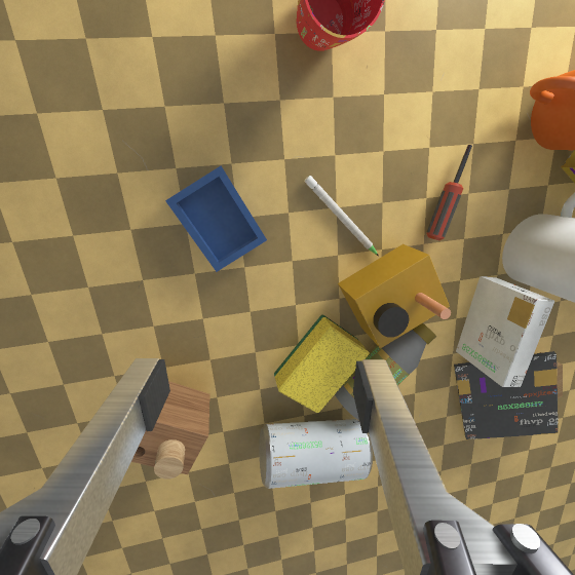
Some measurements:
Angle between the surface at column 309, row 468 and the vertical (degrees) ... 75
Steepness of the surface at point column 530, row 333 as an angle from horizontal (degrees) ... 1
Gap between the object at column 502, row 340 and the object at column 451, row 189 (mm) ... 81
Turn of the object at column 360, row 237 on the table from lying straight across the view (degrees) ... 45
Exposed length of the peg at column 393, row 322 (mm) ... 11
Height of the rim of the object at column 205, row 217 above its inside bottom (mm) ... 11
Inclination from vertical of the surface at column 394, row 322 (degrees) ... 90
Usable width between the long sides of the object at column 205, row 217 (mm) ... 45
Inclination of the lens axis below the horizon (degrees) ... 68
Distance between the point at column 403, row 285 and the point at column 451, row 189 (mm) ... 113
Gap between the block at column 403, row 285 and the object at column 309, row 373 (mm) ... 13
